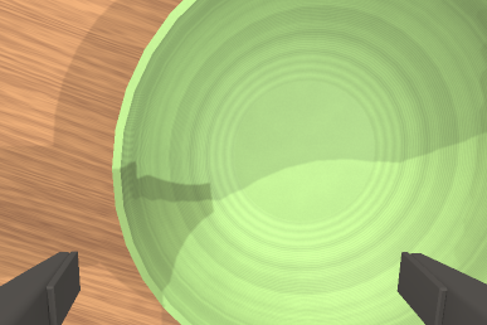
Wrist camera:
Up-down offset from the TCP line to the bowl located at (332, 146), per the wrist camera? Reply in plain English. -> To bring the jaws onto the bowl located at (332, 146) vertically in the wrist view, the gripper should travel 19 millimetres up.
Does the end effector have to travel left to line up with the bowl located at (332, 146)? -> no
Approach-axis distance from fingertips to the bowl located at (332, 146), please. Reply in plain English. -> The remaining forward travel before the fingers are even with the bowl located at (332, 146) is 99 millimetres.
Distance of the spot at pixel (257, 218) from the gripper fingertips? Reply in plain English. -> The distance separating the spot at pixel (257, 218) from the fingertips is 98 millimetres.
